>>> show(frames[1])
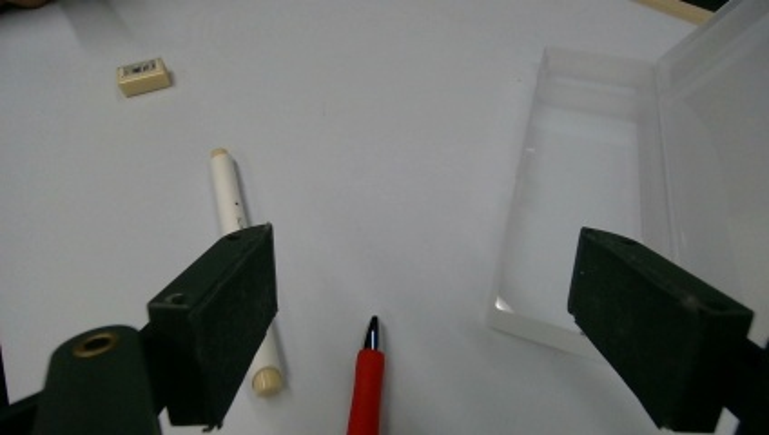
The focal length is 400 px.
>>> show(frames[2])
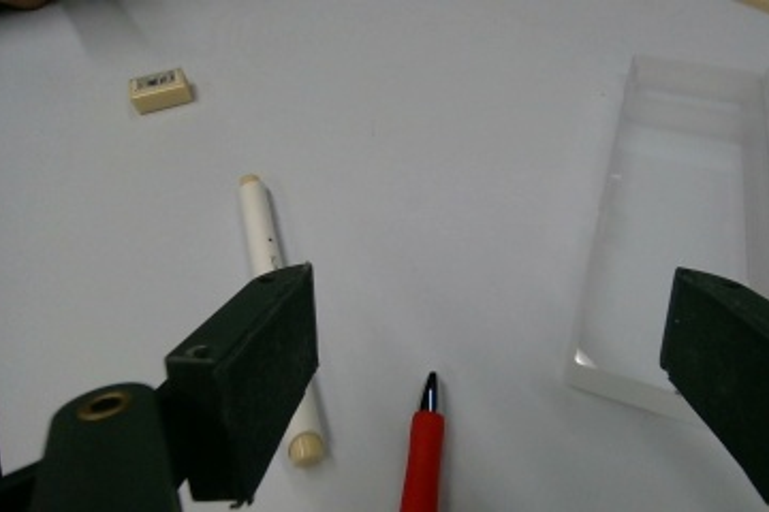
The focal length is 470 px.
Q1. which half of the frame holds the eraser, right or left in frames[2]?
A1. left

